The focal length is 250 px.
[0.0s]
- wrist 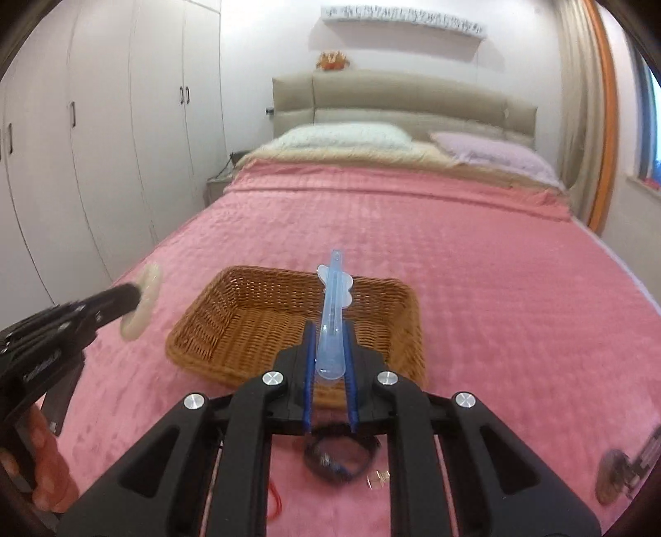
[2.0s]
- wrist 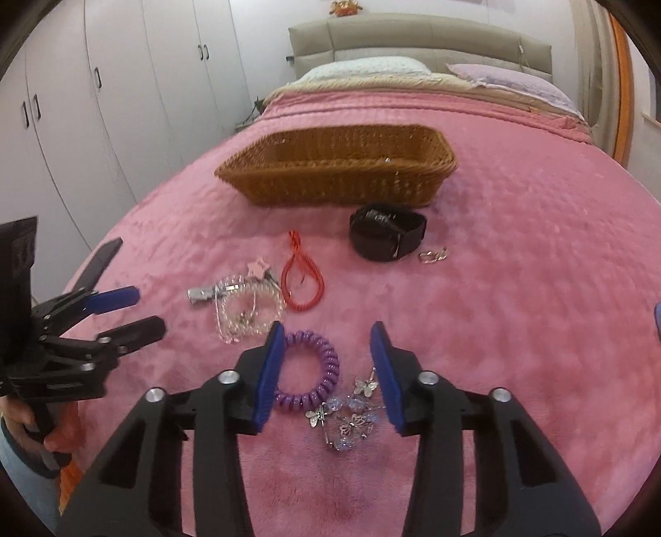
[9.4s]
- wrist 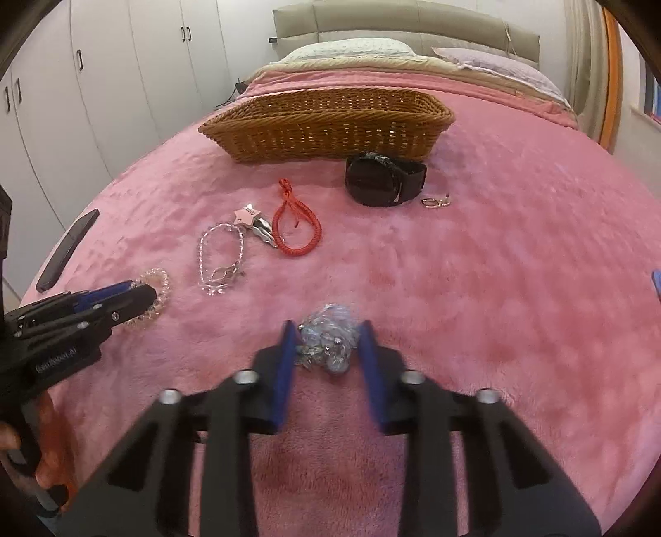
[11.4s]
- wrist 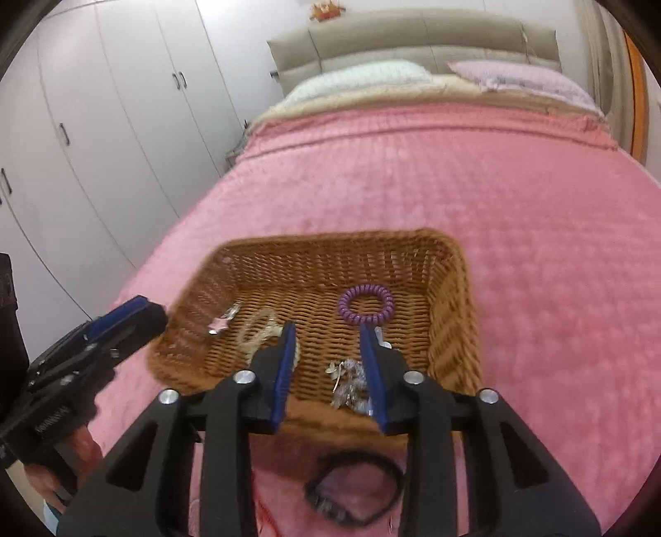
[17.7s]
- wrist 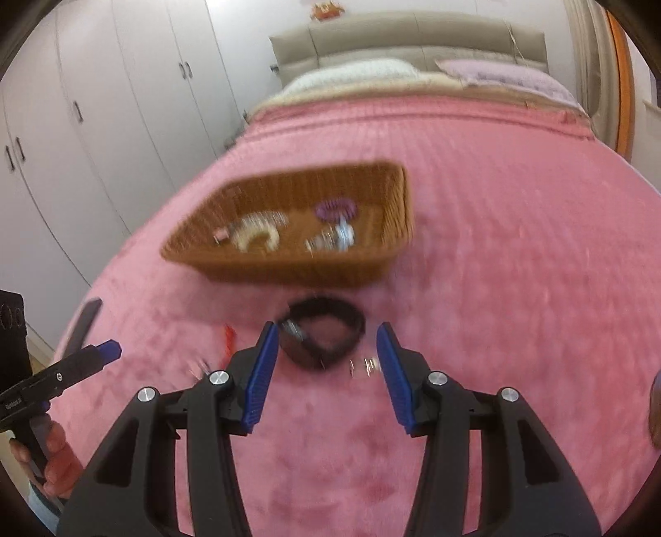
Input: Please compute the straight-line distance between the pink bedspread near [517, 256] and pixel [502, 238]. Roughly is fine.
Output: Straight line: 33 mm.
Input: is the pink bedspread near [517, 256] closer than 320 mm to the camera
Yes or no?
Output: yes
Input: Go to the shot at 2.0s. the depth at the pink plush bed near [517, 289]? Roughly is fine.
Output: Roughly 167 mm.
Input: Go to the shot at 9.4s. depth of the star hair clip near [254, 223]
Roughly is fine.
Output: Approximately 190 mm.
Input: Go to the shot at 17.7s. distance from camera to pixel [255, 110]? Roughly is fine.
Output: Depth: 1026 mm.
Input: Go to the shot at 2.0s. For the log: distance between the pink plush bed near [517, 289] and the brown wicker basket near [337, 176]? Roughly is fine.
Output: Close to 199 mm.
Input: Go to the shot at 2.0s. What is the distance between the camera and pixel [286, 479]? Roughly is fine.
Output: It's about 102 mm away.
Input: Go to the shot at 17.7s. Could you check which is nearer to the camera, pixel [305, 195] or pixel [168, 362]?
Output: Going with pixel [168, 362].
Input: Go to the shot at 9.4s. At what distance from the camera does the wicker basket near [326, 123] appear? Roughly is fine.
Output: I'd estimate 214 mm.
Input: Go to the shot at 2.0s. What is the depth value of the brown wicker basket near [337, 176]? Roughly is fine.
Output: That's 246 mm.
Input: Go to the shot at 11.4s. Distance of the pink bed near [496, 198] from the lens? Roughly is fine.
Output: 335 mm, roughly.
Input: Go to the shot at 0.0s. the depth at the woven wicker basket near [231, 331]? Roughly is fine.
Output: That's 337 mm.
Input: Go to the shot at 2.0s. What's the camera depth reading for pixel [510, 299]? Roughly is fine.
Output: About 162 mm from the camera.
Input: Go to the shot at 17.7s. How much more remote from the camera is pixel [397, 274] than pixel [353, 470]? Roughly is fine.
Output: by 116 mm
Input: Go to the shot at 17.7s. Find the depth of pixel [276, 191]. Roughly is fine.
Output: 357 mm, roughly.
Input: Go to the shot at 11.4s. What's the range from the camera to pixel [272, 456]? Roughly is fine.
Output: I'd estimate 166 mm.
